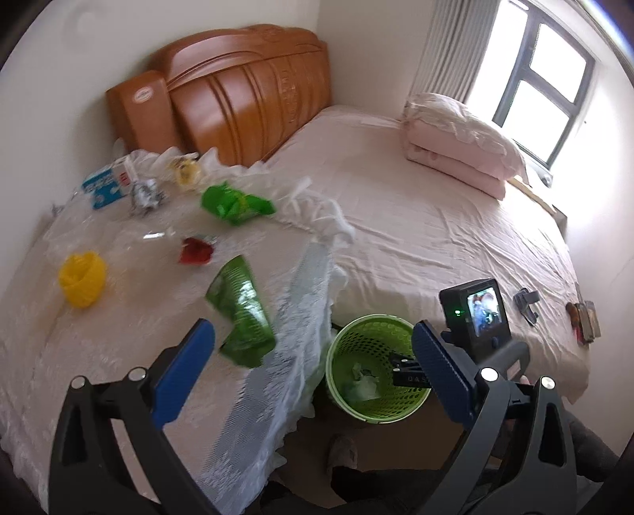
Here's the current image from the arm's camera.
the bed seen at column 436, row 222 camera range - 85.7 centimetres
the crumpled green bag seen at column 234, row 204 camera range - 30.2 centimetres
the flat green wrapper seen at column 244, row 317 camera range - 21.4 centimetres
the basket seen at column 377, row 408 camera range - 58.6 centimetres
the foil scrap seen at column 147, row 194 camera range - 29.9 centimetres
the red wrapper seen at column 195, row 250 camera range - 26.9 centimetres
